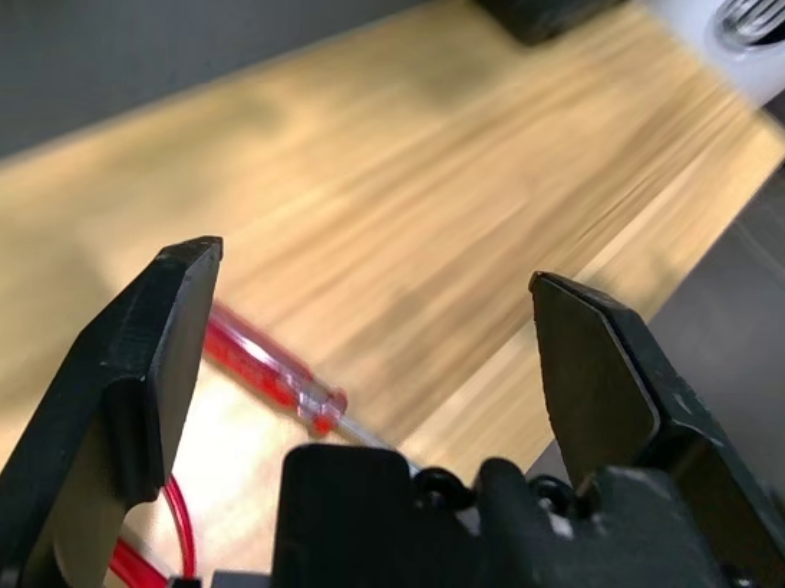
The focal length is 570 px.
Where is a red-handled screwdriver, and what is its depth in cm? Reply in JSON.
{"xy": [238, 347], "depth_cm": 28.0}
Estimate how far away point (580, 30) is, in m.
0.51
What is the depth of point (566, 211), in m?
0.40
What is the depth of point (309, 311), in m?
0.30
